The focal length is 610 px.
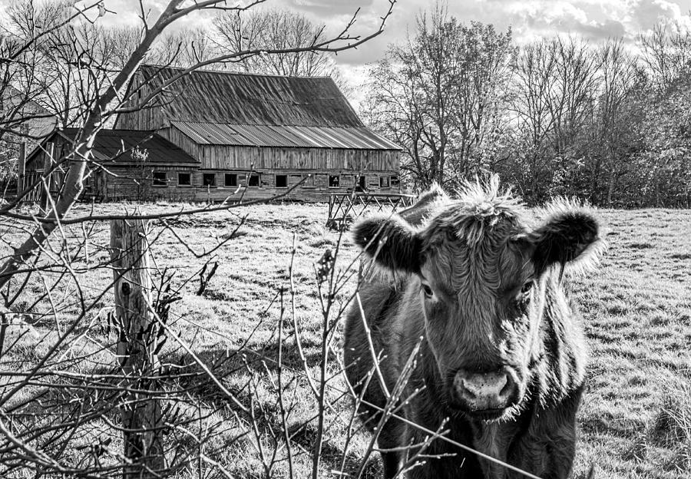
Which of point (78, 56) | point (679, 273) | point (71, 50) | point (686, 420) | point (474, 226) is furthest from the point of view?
point (679, 273)

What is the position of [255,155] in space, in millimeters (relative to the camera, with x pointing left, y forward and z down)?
(5547, 37438, -5170)

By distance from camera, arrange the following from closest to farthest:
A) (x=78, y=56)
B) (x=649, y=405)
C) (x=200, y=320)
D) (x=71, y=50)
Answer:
(x=78, y=56), (x=71, y=50), (x=649, y=405), (x=200, y=320)

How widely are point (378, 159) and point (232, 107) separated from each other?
34.6 ft

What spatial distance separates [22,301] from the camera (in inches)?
424

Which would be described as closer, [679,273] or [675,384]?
[675,384]

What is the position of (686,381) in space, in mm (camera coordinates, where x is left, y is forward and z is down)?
(-3614, 6461, 1503)

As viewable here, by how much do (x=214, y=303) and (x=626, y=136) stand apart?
3565cm

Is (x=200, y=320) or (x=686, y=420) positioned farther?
(x=200, y=320)

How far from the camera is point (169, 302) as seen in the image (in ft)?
10.3

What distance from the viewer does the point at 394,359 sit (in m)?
4.36

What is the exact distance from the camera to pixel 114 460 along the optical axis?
450cm

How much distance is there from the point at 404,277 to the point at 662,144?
1415 inches

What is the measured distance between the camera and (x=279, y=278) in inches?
519

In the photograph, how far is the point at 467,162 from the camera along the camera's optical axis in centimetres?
3466

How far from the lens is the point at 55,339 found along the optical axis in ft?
28.8

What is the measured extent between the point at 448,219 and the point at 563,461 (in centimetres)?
165

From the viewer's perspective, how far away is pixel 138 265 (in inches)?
175

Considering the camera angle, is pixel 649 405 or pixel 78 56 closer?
pixel 78 56

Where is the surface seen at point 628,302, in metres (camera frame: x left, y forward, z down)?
(-4.81, 10.34, 1.06)

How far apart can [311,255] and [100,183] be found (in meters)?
21.0

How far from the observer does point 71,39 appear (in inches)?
94.3

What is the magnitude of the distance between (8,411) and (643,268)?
525 inches
